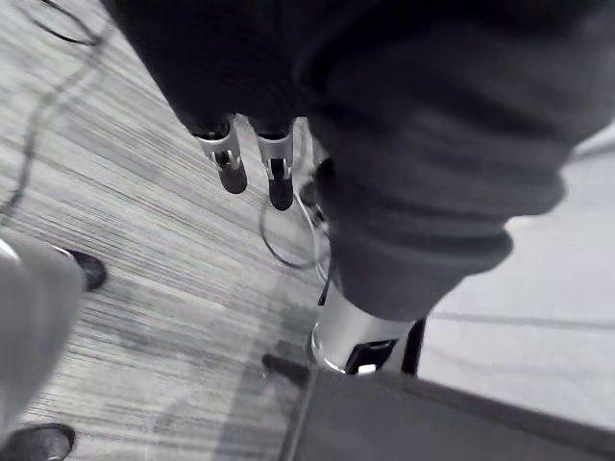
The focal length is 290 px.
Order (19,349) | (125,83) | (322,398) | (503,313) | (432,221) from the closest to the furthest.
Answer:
(432,221), (19,349), (322,398), (125,83), (503,313)

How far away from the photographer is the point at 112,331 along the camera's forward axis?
50.8cm

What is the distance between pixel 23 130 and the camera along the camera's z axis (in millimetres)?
475

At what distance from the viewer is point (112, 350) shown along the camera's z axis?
1.656ft

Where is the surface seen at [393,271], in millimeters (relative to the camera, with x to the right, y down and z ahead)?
(21, 9, 79)

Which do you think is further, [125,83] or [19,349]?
[125,83]

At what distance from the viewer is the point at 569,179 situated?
73.2 centimetres

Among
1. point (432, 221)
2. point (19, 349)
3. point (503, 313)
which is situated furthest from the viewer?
point (503, 313)

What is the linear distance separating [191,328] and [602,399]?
0.77 m

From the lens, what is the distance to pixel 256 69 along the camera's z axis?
2.84 inches

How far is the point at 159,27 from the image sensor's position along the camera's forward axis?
0.06 metres

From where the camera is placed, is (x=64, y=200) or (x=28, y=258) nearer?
(x=28, y=258)

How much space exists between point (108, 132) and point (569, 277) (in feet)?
3.25

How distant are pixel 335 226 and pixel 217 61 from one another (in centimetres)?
5.1

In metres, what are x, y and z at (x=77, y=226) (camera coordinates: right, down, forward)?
(-0.408, -0.024, 0.498)

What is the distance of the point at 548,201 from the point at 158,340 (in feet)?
2.03

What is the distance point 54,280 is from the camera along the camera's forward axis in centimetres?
23.7

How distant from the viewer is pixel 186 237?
1.925 ft

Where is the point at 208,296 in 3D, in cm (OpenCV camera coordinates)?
(-22.0, 11.6, 59.5)

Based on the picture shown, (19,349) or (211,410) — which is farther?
(211,410)

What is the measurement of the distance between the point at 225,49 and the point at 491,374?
2.717ft

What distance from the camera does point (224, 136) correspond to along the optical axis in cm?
11.3
